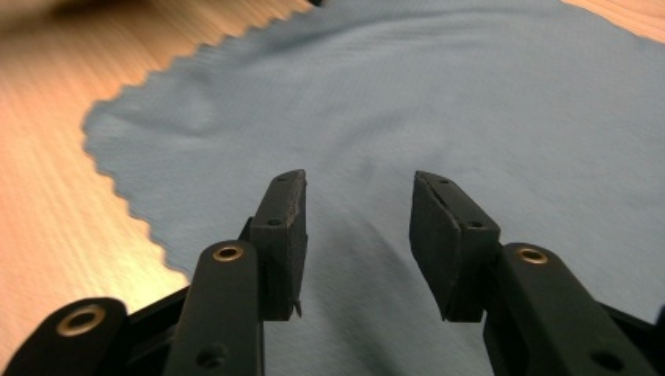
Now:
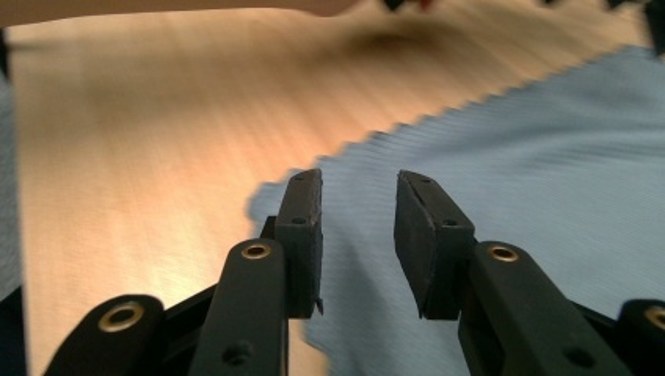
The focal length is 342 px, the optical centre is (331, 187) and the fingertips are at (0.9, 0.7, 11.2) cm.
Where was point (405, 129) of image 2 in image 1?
[230, 41]
